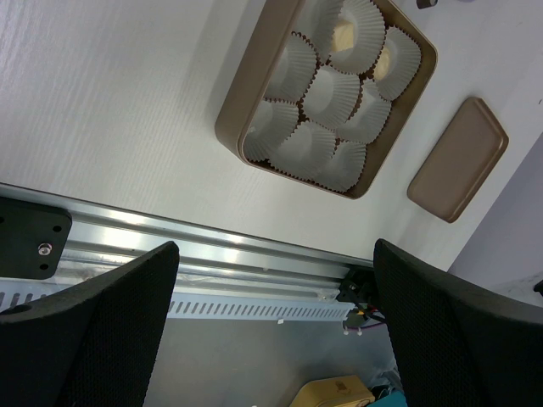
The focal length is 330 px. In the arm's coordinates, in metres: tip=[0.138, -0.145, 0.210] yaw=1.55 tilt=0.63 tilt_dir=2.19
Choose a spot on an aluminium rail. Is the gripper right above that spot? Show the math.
Aluminium rail: pixel (211, 253)
Where the gripper would land: (165, 132)
Error right in the picture ≈ 0.028 m
Error up in the picture ≈ -0.152 m
Picture right, in the arm's axes = (cos(yaw), sin(yaw)) = (cos(1.55), sin(1.55)) = (0.021, 1.000)
Picture up, in the arm's axes = (-sin(yaw), cos(yaw)) = (-1.000, 0.021)
Move = error right · picture right + error up · picture up = 0.028 · (0.021, 1.000) + (-0.152) · (-1.000, 0.021) = (0.153, 0.025) m
Goal = tip + move = (0.138, -0.145) + (0.153, 0.025) = (0.291, -0.120) m
Length of the move = √(0.153² + 0.025²) = 0.155 m
Lined up (within 0.02 m)? 0.155 ≥ 0.02, so no
